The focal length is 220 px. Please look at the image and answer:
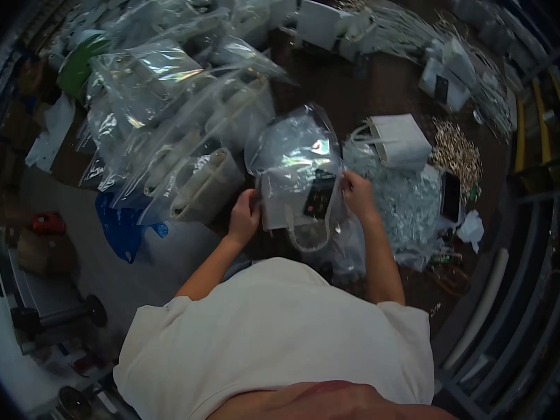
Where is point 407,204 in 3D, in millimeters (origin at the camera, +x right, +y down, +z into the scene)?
(363, -15, 535)

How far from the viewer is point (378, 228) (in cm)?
41.9

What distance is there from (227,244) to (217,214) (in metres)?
0.173

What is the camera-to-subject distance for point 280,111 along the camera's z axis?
62.7 cm

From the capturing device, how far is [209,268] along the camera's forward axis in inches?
16.75

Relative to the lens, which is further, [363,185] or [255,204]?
[255,204]

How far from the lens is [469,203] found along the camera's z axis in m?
0.550

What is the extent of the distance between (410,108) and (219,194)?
27.82 inches

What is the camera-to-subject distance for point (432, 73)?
494 millimetres

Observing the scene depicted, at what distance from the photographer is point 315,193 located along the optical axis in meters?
0.483

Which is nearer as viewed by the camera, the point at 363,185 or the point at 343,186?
the point at 363,185

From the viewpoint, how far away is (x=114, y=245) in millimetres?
1135

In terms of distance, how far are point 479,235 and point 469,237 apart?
3.19 inches

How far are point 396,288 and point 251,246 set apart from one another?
418 mm

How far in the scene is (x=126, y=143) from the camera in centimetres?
41.5

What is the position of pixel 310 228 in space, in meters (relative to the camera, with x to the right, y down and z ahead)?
(0.079, 0.047, 0.543)

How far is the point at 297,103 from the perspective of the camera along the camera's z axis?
620 millimetres

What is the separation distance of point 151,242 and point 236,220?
3.930ft

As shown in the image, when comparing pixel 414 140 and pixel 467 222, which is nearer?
pixel 414 140

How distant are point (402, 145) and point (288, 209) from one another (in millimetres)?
327

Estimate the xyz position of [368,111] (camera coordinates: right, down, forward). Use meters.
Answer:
(0.290, -0.324, 0.607)
